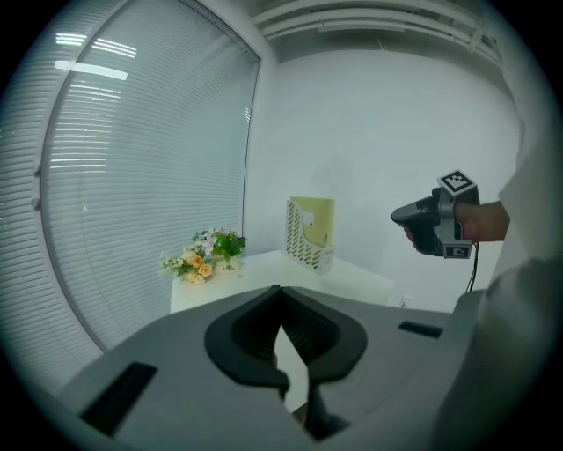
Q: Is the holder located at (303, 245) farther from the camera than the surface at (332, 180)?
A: no
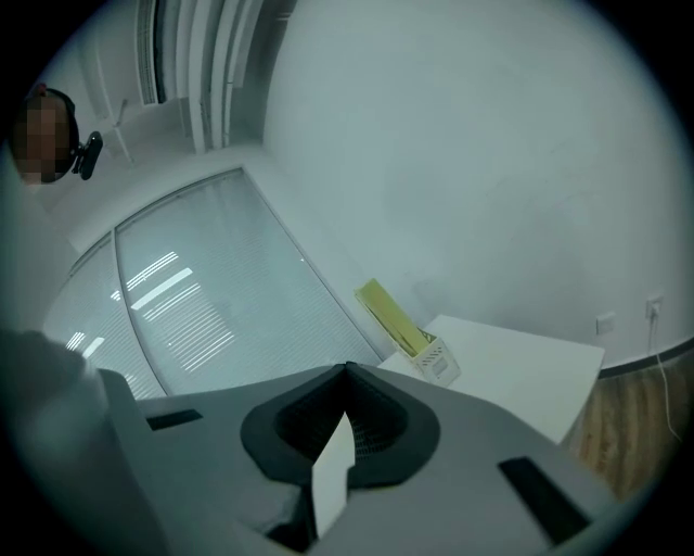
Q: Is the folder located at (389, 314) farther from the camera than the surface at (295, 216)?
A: no
